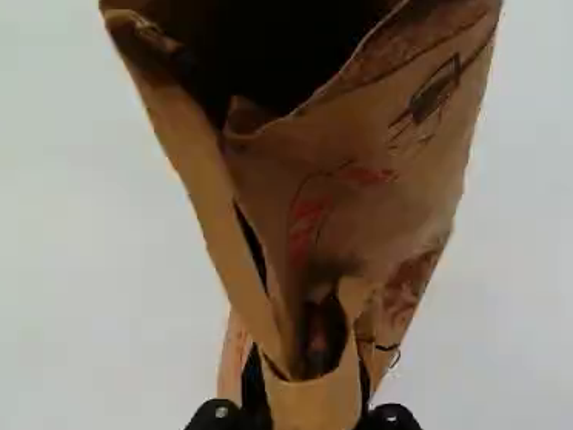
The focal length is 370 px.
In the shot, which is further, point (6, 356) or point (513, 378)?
point (6, 356)

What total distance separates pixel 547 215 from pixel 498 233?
0.432 ft

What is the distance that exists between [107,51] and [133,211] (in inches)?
21.10

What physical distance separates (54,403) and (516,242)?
42.61 inches

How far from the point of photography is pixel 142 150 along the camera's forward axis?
1012mm

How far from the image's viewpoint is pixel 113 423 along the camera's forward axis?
734mm

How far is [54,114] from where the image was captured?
1.085m

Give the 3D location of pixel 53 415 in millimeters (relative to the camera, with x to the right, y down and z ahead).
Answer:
(-494, 422, 751)

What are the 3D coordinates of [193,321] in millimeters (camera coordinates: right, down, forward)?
(-209, 237, 811)

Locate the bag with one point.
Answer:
(382, 173)

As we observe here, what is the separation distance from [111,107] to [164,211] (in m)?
0.370

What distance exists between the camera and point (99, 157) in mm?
1013

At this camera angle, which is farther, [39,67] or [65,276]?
[39,67]

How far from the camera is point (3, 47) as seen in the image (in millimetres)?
1209

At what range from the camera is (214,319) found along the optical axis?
0.808 metres

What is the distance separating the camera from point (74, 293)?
0.861 meters

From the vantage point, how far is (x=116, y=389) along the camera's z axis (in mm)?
763

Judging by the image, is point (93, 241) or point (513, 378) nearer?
point (513, 378)
